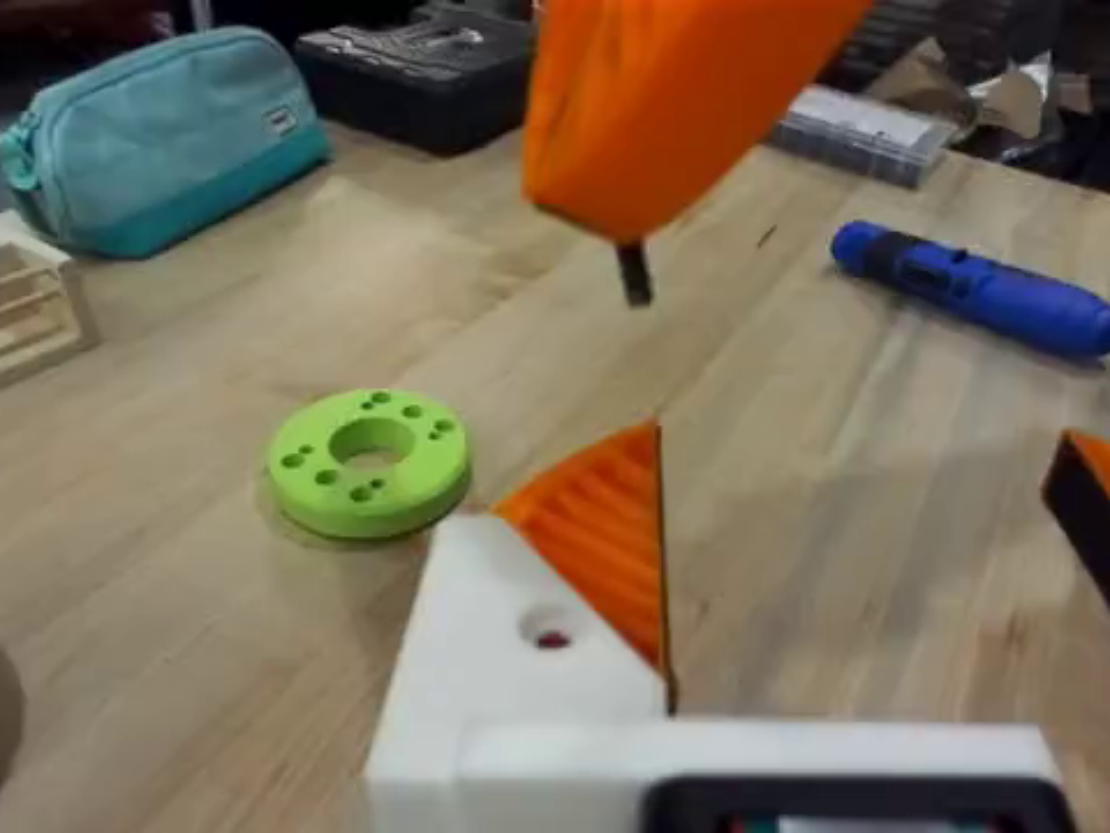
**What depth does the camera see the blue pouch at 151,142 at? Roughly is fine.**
52cm.

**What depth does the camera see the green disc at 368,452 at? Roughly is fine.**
41cm.

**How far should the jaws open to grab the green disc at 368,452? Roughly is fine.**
9cm.

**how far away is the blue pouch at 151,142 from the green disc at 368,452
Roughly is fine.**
28cm.

